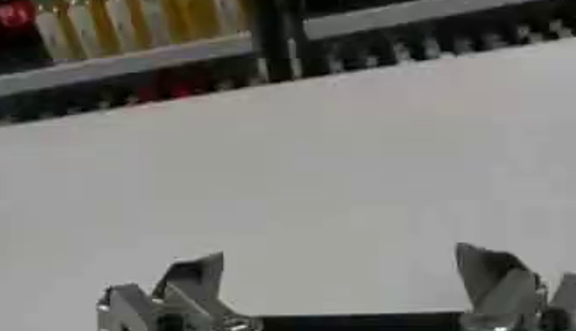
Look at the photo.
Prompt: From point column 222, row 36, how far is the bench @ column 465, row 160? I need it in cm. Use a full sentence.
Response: Measured in 3D, the distance from point column 222, row 36 to the bench @ column 465, row 160 is 82.5 centimetres.

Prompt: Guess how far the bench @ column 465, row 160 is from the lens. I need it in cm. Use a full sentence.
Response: Seen from the camera, the bench @ column 465, row 160 lies at a depth of 46.1 centimetres.

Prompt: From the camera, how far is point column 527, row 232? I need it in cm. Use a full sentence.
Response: Point column 527, row 232 has a depth from the camera of 36.8 centimetres.

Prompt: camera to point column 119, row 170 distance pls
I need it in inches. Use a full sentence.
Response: Seen from the camera, point column 119, row 170 lies at a depth of 22.6 inches.

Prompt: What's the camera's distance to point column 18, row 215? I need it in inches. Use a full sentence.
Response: In this image, the depth of point column 18, row 215 is roughly 21.0 inches.

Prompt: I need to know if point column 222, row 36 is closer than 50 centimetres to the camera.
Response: no

